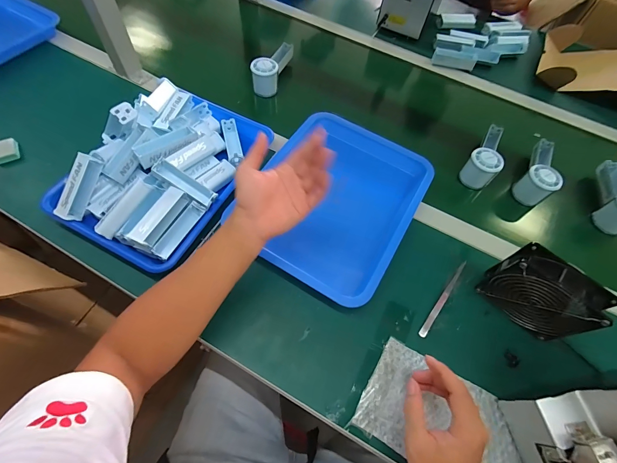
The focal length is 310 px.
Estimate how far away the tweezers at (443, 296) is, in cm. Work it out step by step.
Edges: (465, 261), (420, 337)
Physical size across the view ≈ 13.7 cm
Apparent size = √((465 − 420)² + (337 − 261)²) = 88 px
Depth = focal length × physical size ÷ apparent size = 310 × 13.7 ÷ 88 = 48.3 cm
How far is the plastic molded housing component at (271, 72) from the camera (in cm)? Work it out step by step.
Edges: (285, 42), (260, 97)
Physical size across the view ≈ 13.4 cm
Apparent size = √((285 − 260)² + (97 − 42)²) = 60 px
Depth = focal length × physical size ÷ apparent size = 310 × 13.4 ÷ 60 = 69.2 cm
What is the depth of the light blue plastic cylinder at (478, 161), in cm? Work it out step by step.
Edges: (503, 128), (463, 185)
Physical size across the view ≈ 13.6 cm
Apparent size = √((503 − 463)² + (185 − 128)²) = 70 px
Depth = focal length × physical size ÷ apparent size = 310 × 13.6 ÷ 70 = 60.2 cm
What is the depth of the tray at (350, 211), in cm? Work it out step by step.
Edges: (373, 132), (299, 281)
Physical size across the view ≈ 28.8 cm
Apparent size = √((373 − 299)² + (281 − 132)²) = 166 px
Depth = focal length × physical size ÷ apparent size = 310 × 28.8 ÷ 166 = 53.8 cm
